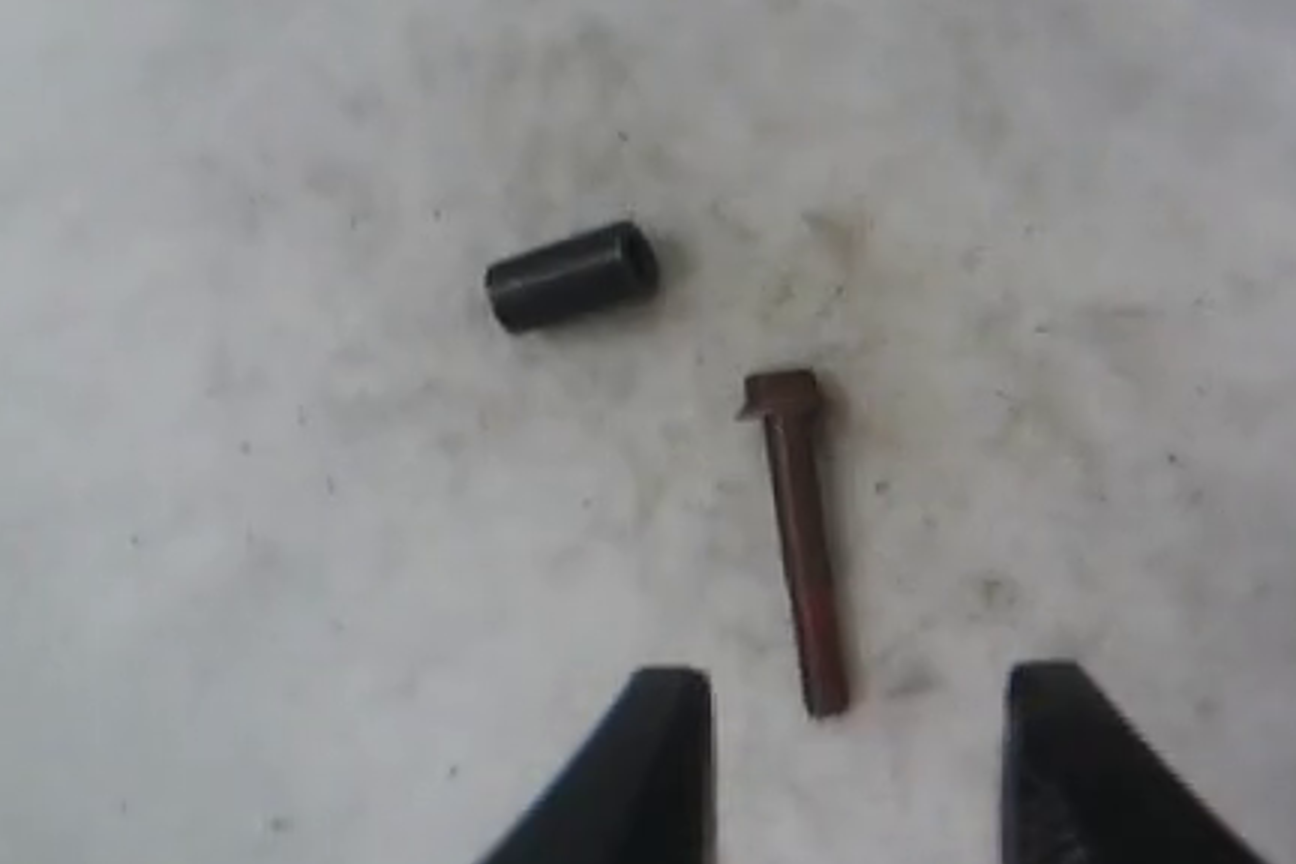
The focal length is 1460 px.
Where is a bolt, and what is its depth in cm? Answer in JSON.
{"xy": [802, 535], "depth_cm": 30.5}
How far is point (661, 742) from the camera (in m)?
0.100
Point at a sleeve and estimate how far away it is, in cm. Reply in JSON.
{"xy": [574, 277], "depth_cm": 31.9}
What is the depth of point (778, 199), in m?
0.324
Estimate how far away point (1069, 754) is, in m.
0.099
